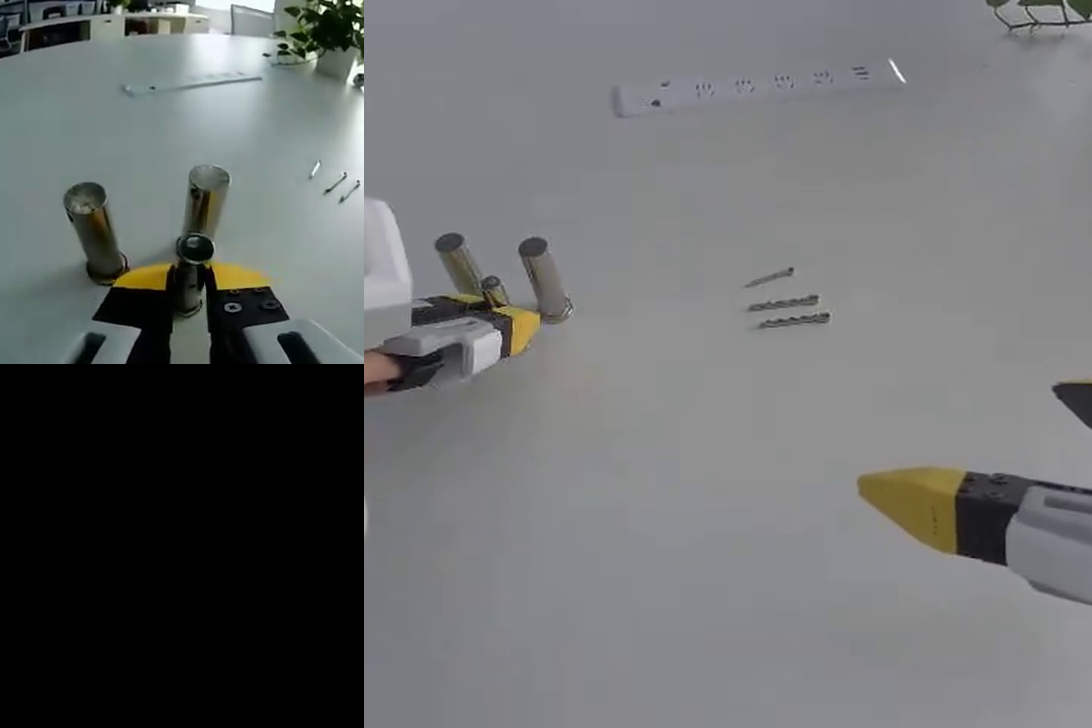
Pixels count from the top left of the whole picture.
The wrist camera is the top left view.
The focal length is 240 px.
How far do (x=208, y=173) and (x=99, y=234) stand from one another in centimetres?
5.8

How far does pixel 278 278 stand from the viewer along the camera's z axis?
14.1 centimetres

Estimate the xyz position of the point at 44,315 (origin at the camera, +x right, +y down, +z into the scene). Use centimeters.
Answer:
(-7.9, 8.0, 10.7)

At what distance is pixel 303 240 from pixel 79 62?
1.817 feet

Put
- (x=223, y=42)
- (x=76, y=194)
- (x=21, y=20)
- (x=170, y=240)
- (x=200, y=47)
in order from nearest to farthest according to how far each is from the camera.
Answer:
1. (x=76, y=194)
2. (x=170, y=240)
3. (x=200, y=47)
4. (x=223, y=42)
5. (x=21, y=20)

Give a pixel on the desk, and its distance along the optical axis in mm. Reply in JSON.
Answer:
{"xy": [12, 167], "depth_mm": 195}

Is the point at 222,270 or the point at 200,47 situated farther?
the point at 200,47

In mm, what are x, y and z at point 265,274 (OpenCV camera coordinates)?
(54, 62, 143)

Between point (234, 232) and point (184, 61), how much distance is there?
46.4 cm

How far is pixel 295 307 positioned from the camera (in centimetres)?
12.4

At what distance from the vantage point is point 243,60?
1.906 ft

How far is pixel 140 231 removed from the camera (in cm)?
16.2

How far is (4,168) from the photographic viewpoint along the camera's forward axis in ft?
0.629

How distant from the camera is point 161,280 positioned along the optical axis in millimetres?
95

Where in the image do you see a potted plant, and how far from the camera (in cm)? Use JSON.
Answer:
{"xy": [334, 23], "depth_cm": 51.0}

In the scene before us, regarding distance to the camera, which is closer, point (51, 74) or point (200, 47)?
point (51, 74)

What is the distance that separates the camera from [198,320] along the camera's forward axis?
11.9cm

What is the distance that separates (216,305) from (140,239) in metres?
0.089

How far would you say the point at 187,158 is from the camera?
230 millimetres
